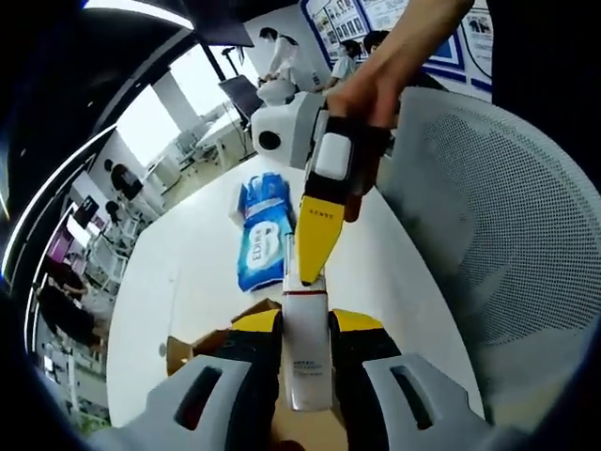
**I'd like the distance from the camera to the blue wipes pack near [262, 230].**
About 38.7 cm

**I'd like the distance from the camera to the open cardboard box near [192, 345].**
About 20.9 cm

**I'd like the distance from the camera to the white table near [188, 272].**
About 45.7 cm

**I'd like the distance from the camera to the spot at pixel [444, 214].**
About 23.9 cm

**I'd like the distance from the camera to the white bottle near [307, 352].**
About 9.0 cm

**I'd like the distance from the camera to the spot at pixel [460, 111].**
About 16.1 cm

